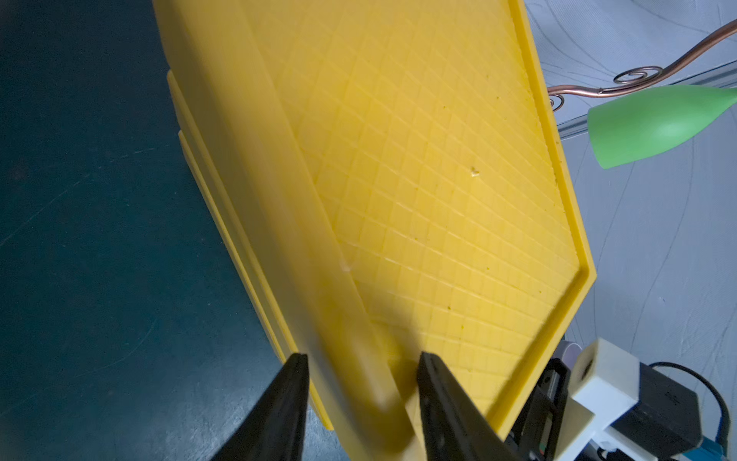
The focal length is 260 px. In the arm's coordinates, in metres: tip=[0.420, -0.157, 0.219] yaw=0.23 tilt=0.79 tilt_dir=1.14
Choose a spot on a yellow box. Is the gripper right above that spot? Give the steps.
Yellow box: at (369, 133)
Where the gripper would land: (366, 369)
Offset right in the image ≈ -0.008 m
Offset up in the image ≈ 0.078 m
Image right, in the arm's axes = (cos(yaw), sin(yaw)) = (cos(0.23), sin(0.23)) = (0.974, 0.228)
Image up, in the arm's axes = (-sin(yaw), cos(yaw)) = (-0.228, 0.974)
Move = offset right × image right + offset up × image up = -0.008 × (0.974, 0.228) + 0.078 × (-0.228, 0.974) = (-0.026, 0.074) m
New position = tip + move = (0.420, -0.157) + (-0.026, 0.074) = (0.394, -0.083) m
Distance to move = √((-0.026)² + 0.074²) = 0.078 m
Lined up (within 0.02 m)? 0.078 ≥ 0.02, so no
